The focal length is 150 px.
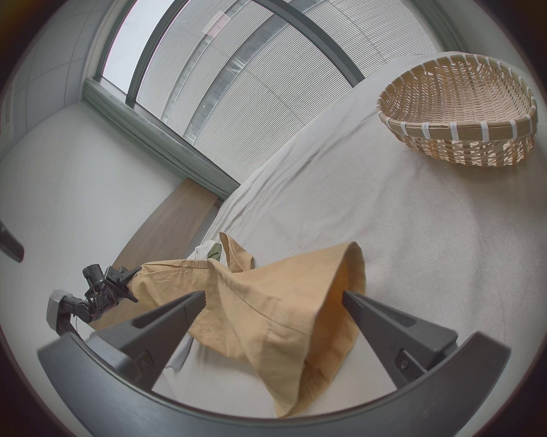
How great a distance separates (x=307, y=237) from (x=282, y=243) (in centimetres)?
6.8

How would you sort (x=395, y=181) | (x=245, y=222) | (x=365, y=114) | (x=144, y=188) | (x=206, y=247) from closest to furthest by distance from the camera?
(x=395, y=181), (x=365, y=114), (x=245, y=222), (x=206, y=247), (x=144, y=188)

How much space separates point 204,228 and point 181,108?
3.711ft

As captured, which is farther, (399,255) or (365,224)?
(365,224)

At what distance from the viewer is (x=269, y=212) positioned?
17.78 inches

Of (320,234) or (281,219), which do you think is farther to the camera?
(281,219)

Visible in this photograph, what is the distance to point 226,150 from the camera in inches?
50.58

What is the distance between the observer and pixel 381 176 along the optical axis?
198 mm

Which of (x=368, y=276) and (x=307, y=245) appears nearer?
(x=368, y=276)

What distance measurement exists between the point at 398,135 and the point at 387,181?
6.9 centimetres

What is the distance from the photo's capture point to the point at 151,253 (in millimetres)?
857

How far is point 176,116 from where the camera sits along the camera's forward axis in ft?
3.462

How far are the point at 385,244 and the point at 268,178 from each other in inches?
23.58

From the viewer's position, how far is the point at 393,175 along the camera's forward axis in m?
0.177

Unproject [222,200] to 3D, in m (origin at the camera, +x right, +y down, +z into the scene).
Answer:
(-0.542, -0.209, 1.539)

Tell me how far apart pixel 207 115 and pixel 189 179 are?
661mm

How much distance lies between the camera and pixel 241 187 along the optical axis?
1.283 meters

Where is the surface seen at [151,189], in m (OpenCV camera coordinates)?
(-1.116, -0.277, 1.107)

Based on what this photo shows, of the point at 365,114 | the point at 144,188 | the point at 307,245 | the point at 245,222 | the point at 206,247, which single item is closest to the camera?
the point at 307,245

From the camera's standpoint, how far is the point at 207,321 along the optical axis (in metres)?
0.185

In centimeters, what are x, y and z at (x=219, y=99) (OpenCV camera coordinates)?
(-44.8, -100.1, 97.9)

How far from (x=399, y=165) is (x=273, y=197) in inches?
14.67

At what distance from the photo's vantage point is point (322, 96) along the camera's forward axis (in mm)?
871
